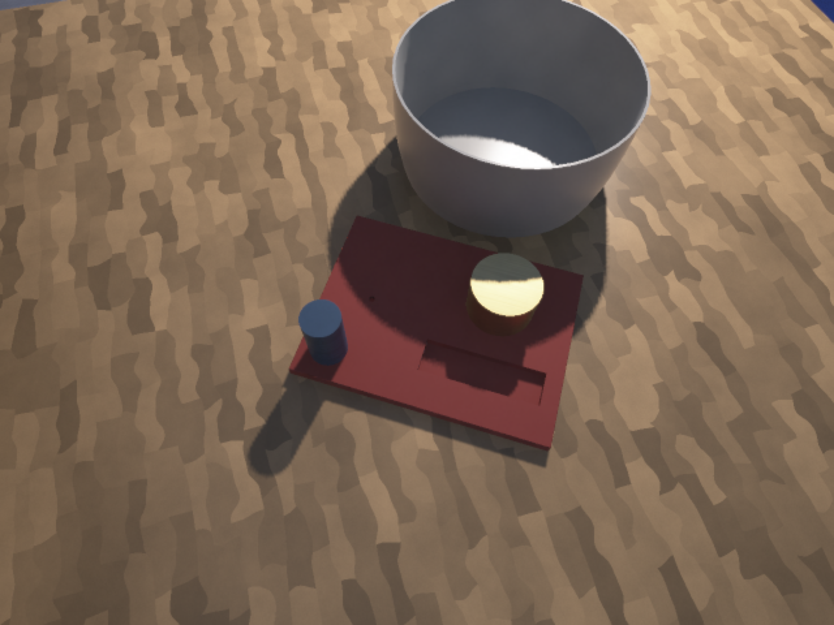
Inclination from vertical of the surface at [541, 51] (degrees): 5 deg
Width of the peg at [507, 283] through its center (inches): 2in
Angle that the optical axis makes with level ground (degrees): 63 deg
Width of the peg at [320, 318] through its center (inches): 1in
